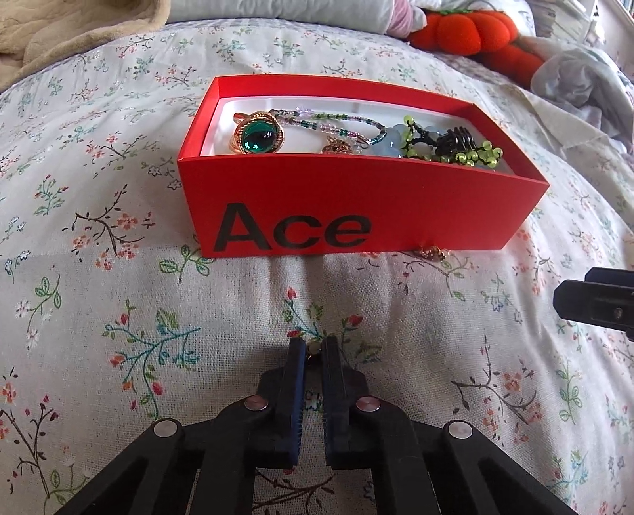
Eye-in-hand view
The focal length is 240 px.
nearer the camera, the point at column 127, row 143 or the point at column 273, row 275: the point at column 273, row 275
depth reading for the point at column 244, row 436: 2.5 in
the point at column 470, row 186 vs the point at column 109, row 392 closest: the point at column 109, row 392
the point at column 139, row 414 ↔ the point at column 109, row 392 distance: 0.7 in
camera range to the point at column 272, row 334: 4.7 in
